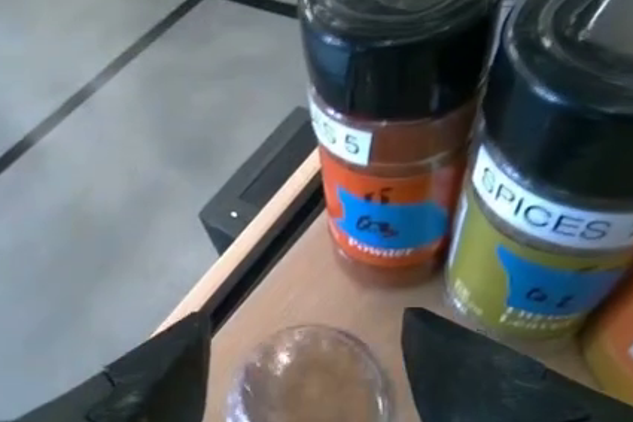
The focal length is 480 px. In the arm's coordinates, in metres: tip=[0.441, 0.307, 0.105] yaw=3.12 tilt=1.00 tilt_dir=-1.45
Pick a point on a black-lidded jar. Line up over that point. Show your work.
Black-lidded jar: at (608, 130)
Spot straight below the gripper: (310, 330)
Error right in the image ≈ 0.056 m
Error up in the image ≈ 0.011 m
Image right, in the arm's axes = (cos(yaw), sin(yaw)) = (cos(3.12), sin(3.12)) = (-1.000, 0.022)
Image up, in the arm's axes = (-sin(yaw), cos(yaw)) = (-0.022, -1.000)
Move = error right × image right + error up × image up = 0.056 × (-1.000, 0.022) + 0.011 × (-0.022, -1.000) = (-0.056, -0.010) m
New position = tip + move = (0.441, 0.307) + (-0.056, -0.010) = (0.385, 0.297) m
Distance to move = √((-0.056)² + (-0.010)²) = 0.057 m
Lined up before the move (within 0.02 m)? 0.057 ≥ 0.02, so no
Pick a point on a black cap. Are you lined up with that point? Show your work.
Black cap: at (396, 27)
Spot straight below the gripper: (310, 330)
Error right in the image ≈ 0.026 m
Error up in the image ≈ 0.041 m
Image right, in the arm's axes = (cos(yaw), sin(yaw)) = (cos(3.12), sin(3.12)) = (-1.000, 0.022)
Image up, in the arm's axes = (-sin(yaw), cos(yaw)) = (-0.022, -1.000)
Move = error right × image right + error up × image up = 0.026 × (-1.000, 0.022) + 0.041 × (-0.022, -1.000) = (-0.027, -0.040) m
New position = tip + move = (0.441, 0.307) + (-0.027, -0.040) = (0.414, 0.267) m
Distance to move = √((-0.027)² + (-0.040)²) = 0.048 m
Lined up (within 0.02 m)? 0.048 ≥ 0.02, so no
